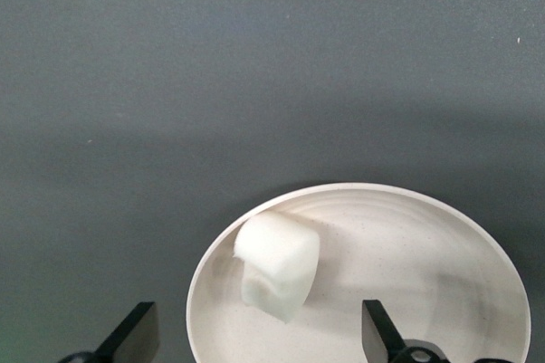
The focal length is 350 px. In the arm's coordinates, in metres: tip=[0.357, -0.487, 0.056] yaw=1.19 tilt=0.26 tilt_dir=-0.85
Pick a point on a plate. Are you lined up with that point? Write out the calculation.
Plate: pixel (462, 251)
Going straight down, the gripper lands at: (271, 287)
Error right in the image ≈ 0.107 m
Error up in the image ≈ 0.014 m
Image right, in the arm's axes = (cos(yaw), sin(yaw)) = (cos(1.19), sin(1.19)) = (0.372, 0.928)
Image up, in the arm's axes = (-sin(yaw), cos(yaw)) = (-0.928, 0.372)
Move = error right × image right + error up × image up = 0.107 × (0.372, 0.928) + 0.014 × (-0.928, 0.372) = (0.027, 0.105) m
Target = tip + move = (0.357, -0.487) + (0.027, 0.105) = (0.384, -0.382) m
Distance to move = √(0.027² + 0.105²) = 0.108 m
Lined up (within 0.02 m)? 0.108 ≥ 0.02, so no
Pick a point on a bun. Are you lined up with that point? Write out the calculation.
Bun: pixel (275, 264)
Going straight down, the gripper lands at: (271, 287)
Error right in the image ≈ 0.003 m
Error up in the image ≈ 0.014 m
Image right, in the arm's axes = (cos(yaw), sin(yaw)) = (cos(1.19), sin(1.19)) = (0.372, 0.928)
Image up, in the arm's axes = (-sin(yaw), cos(yaw)) = (-0.928, 0.372)
Move = error right × image right + error up × image up = 0.003 × (0.372, 0.928) + 0.014 × (-0.928, 0.372) = (-0.012, 0.008) m
Target = tip + move = (0.357, -0.487) + (-0.012, 0.008) = (0.345, -0.479) m
Distance to move = √((-0.012)² + 0.008²) = 0.014 m
Lined up (within 0.02 m)? 0.014 < 0.02, so yes
